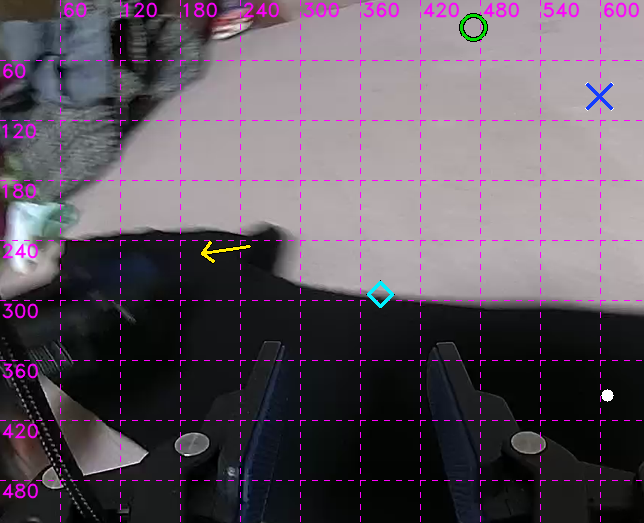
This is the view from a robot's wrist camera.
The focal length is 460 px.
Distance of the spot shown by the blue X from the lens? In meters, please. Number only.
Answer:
0.234
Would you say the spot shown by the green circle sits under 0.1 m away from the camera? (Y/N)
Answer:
N.
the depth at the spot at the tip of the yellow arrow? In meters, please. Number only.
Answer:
0.322
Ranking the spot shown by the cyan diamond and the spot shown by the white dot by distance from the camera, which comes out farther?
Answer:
spot shown by the cyan diamond
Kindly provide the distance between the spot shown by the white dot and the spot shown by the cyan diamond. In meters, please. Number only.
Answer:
0.127
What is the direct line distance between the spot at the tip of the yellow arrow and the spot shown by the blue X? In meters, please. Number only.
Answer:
0.289
